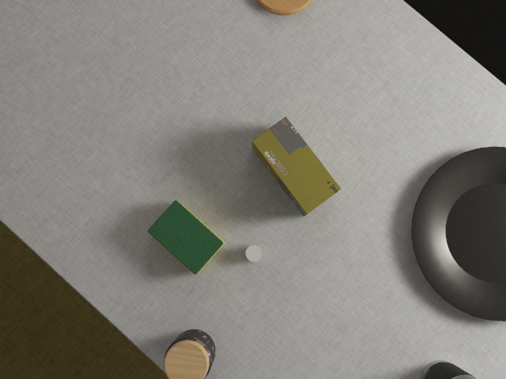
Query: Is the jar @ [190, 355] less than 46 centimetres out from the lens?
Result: no
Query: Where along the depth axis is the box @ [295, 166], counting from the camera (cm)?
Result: 83.9 centimetres
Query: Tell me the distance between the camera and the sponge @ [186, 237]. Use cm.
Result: 86.5 centimetres
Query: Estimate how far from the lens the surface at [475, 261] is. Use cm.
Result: 88.9 centimetres
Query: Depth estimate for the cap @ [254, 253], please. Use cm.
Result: 87.6 centimetres
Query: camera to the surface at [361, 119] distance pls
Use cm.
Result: 91.6 centimetres
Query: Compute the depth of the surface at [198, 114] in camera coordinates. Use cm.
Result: 91.9 centimetres
